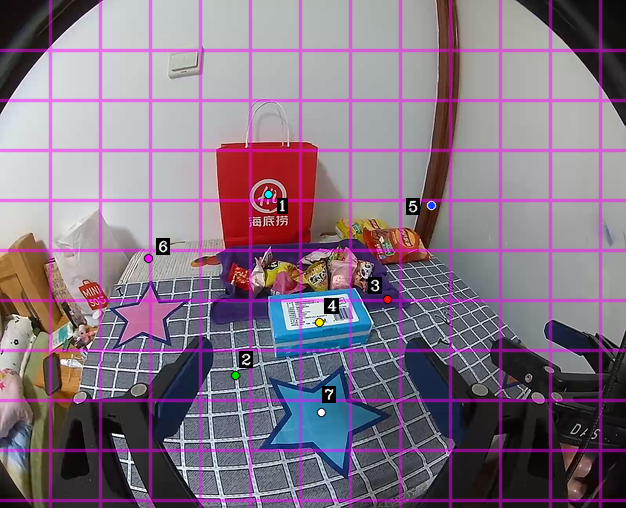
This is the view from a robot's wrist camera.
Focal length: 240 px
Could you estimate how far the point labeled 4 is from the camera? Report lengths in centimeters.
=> 35.4cm
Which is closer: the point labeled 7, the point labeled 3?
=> The point labeled 7
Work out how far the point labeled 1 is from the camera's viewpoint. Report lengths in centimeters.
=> 52.2cm
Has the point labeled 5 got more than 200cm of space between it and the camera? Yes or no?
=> No
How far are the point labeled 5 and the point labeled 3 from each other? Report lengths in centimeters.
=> 52.1cm
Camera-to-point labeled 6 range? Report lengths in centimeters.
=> 55.1cm
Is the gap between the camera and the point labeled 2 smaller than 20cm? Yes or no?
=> No
